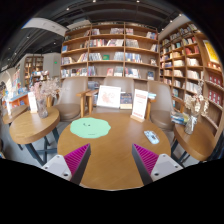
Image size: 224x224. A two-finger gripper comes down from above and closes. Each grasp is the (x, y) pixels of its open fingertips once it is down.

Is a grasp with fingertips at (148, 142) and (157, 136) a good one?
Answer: Yes

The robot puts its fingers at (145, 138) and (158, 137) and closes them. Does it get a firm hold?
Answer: Yes

